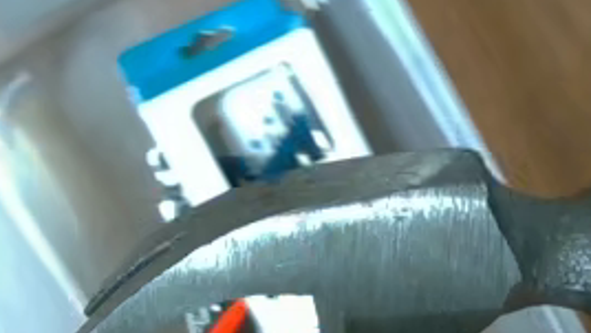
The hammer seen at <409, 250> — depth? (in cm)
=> About 7.9 centimetres from the camera.
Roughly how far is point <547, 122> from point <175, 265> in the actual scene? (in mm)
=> Straight line: 290 millimetres.
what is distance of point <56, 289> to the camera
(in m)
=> Looks like 0.334 metres.
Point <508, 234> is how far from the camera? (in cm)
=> Approximately 7.7 centimetres.
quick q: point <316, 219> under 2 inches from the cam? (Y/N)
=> N.
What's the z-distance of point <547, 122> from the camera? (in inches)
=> Depth: 13.3 inches.
